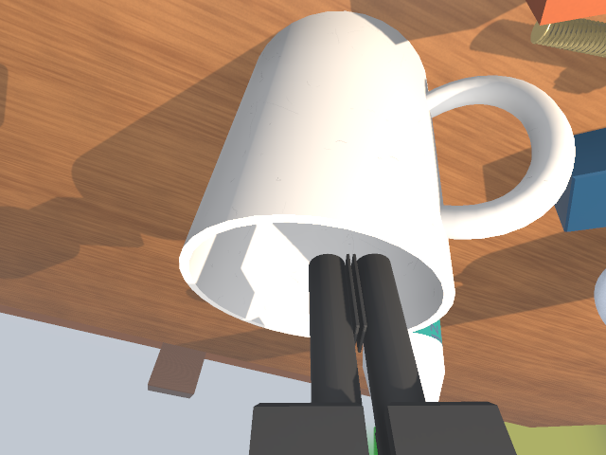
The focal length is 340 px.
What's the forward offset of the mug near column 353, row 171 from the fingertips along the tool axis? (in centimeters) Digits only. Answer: 0.7
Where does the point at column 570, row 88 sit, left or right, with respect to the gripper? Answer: right
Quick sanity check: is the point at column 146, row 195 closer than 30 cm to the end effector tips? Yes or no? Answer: Yes
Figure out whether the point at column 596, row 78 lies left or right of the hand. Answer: right
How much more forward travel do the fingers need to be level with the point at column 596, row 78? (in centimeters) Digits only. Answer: 8.1
